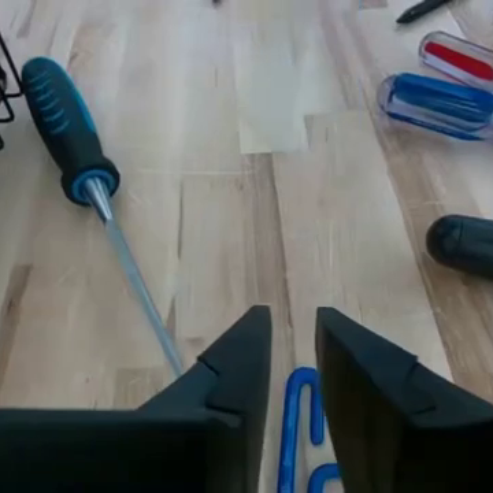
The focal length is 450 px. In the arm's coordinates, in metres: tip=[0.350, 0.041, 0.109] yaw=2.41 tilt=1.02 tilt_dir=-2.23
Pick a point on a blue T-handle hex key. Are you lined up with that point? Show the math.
Blue T-handle hex key: pixel (291, 415)
Where the gripper would land, going straight down: (306, 441)
Gap right in the image ≈ -0.007 m
Gap up in the image ≈ 0.010 m
Image right, in the arm's axes = (cos(yaw), sin(yaw)) = (cos(2.41), sin(2.41)) = (-0.744, 0.668)
Image up, in the arm's axes = (-sin(yaw), cos(yaw)) = (-0.668, -0.744)
Move = gap right · image right + gap up · image up = -0.007 · (-0.744, 0.668) + 0.010 · (-0.668, -0.744) = (-0.001, -0.012) m
Target = tip + move = (0.350, 0.041) + (-0.001, -0.012) = (0.349, 0.029) m
Distance to move = √((-0.001)² + (-0.012)²) = 0.012 m
Lined up (within 0.02 m)? 0.012 < 0.02, so yes
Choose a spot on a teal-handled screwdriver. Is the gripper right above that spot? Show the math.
Teal-handled screwdriver: pixel (69, 112)
Where the gripper would land, going straight down: (306, 441)
Gap right in the image ≈ -0.128 m
Gap up in the image ≈ 0.178 m
Image right, in the arm's axes = (cos(yaw), sin(yaw)) = (cos(2.41), sin(2.41)) = (-0.744, 0.668)
Image up, in the arm's axes = (-sin(yaw), cos(yaw)) = (-0.668, -0.744)
Move = gap right · image right + gap up · image up = -0.128 · (-0.744, 0.668) + 0.178 · (-0.668, -0.744) = (-0.024, -0.218) m
Target = tip + move = (0.350, 0.041) + (-0.024, -0.218) = (0.326, -0.177) m
Distance to move = √((-0.024)² + (-0.218)²) = 0.219 m
Lined up (within 0.02 m)? 0.219 ≥ 0.02, so no
